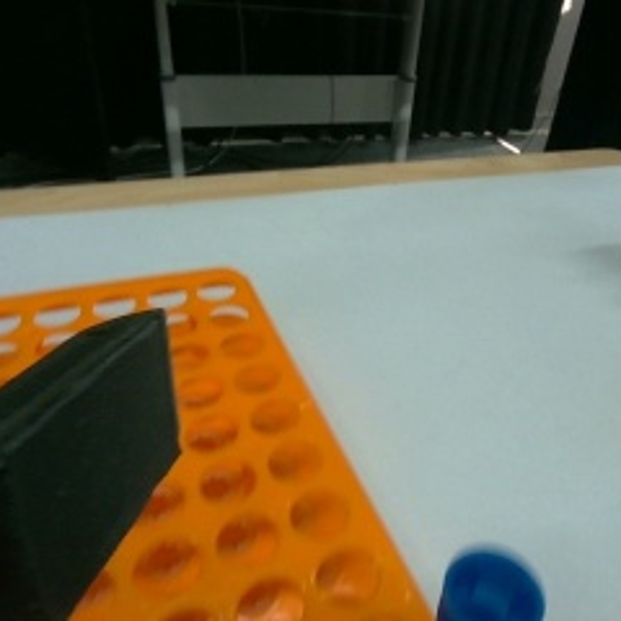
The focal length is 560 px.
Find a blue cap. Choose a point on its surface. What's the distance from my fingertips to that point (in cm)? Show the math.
Where the fingertips would meet: pixel (444, 348), depth ≈ 11.4 cm
Blue cap: pixel (490, 588), depth ≈ 9.2 cm
Ahead = object depth − fingertip depth = 9.2 − 11.4 = -2.2 cm
Right of the fingertips ≈ 0.6 cm
Down from the fingertips ≈ 3.8 cm
Straight-line distance = √(ahead² + right² + down²) = √((-2.2)² + 0.6² + 3.8²) = 4.4 cm
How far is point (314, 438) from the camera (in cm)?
20.1
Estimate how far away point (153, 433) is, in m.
0.08
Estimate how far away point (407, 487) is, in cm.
24.7
